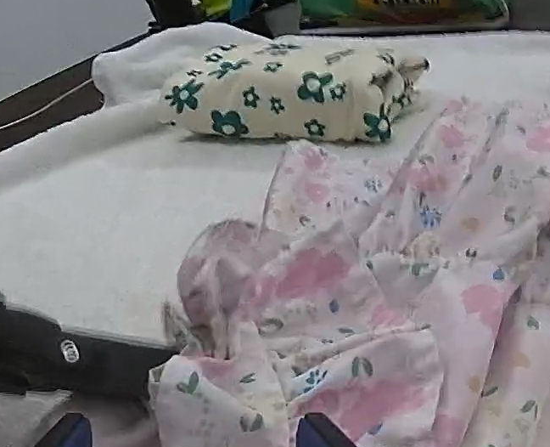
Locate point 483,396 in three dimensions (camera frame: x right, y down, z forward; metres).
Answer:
(0.068, 0.054, 0.190)

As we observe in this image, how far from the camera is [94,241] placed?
385 mm

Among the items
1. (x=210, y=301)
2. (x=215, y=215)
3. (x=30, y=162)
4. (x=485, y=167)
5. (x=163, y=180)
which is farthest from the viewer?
(x=30, y=162)

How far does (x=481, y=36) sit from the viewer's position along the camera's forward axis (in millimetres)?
589

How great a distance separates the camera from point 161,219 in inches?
15.50

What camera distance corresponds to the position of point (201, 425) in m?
0.169

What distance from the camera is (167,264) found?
0.342m

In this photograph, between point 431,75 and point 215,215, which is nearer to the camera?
point 215,215

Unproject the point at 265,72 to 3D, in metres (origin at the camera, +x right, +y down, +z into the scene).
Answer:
(-0.006, -0.111, 0.456)

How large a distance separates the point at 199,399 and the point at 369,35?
65.6 cm

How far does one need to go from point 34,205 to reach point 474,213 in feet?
1.122

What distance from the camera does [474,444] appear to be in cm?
17.8

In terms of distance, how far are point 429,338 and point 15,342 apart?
0.400ft

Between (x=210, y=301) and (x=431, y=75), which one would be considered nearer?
(x=210, y=301)

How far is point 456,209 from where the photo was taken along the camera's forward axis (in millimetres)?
255

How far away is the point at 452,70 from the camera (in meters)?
0.544

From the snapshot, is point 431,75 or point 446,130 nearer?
point 446,130

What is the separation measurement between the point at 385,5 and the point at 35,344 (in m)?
0.681

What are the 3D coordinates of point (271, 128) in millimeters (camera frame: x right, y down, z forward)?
(-2, -70, 461)

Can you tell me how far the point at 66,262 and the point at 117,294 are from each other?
63mm

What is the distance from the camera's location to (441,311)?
0.686 ft

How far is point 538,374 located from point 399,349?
0.188 feet

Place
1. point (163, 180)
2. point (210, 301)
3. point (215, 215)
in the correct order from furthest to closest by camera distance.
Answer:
point (163, 180)
point (215, 215)
point (210, 301)
